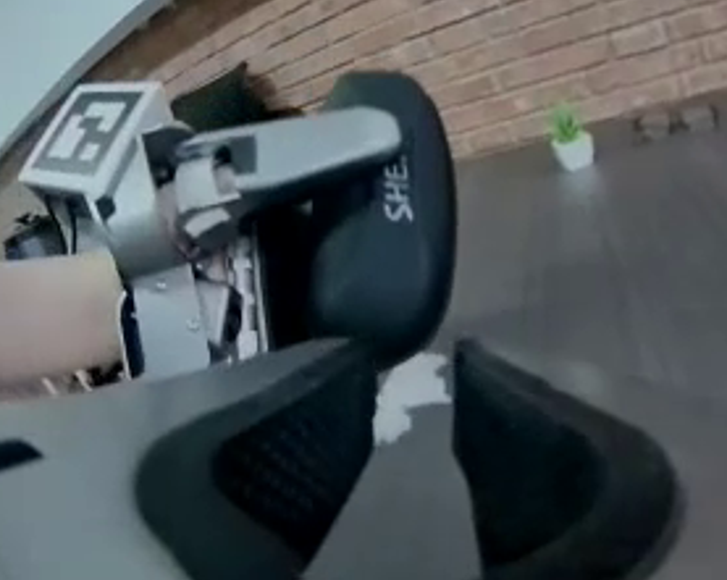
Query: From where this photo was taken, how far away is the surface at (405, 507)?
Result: 25.0 cm
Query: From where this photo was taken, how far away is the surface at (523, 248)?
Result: 43.1 cm
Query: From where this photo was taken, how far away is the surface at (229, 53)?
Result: 91.9 cm
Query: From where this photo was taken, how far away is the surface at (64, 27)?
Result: 98.4 cm
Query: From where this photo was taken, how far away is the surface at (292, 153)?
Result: 15.9 cm
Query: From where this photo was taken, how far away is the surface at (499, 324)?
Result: 35.1 cm
